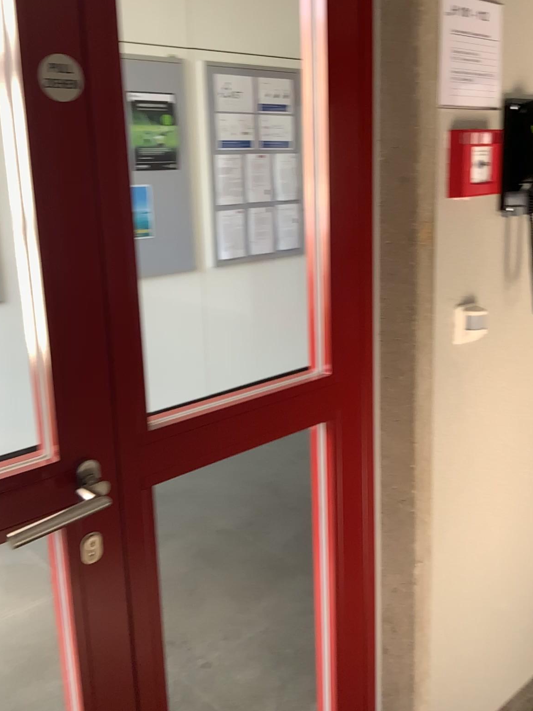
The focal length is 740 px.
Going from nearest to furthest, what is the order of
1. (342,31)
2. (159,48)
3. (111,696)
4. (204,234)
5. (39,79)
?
(39,79), (111,696), (342,31), (159,48), (204,234)

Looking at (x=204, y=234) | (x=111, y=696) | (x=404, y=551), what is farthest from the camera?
(x=204, y=234)

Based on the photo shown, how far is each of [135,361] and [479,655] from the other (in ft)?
4.40

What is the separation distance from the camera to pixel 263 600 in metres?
2.61

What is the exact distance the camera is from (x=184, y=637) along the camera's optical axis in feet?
7.98

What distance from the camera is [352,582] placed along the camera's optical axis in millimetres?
1575

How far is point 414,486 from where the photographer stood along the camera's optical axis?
1539 mm

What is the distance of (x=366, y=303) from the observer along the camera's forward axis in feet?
4.79

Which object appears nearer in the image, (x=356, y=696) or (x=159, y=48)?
(x=356, y=696)

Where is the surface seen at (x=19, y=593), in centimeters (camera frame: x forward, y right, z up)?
(272, -89, -86)

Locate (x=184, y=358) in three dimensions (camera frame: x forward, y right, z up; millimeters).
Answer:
(4550, -507, -19)

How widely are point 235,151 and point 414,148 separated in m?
3.31

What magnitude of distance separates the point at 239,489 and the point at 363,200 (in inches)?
90.5

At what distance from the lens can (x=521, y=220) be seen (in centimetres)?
172

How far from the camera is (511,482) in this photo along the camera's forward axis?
190cm

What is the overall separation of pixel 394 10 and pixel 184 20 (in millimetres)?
3167

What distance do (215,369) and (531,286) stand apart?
3.10 meters

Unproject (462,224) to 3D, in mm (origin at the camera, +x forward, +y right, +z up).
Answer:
(1555, 419, 280)

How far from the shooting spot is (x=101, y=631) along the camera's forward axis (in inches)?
45.1

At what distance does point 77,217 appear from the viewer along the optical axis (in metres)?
1.00

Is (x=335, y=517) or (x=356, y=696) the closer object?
(x=335, y=517)

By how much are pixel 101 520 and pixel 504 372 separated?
3.55 feet

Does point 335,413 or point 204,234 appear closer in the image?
point 335,413
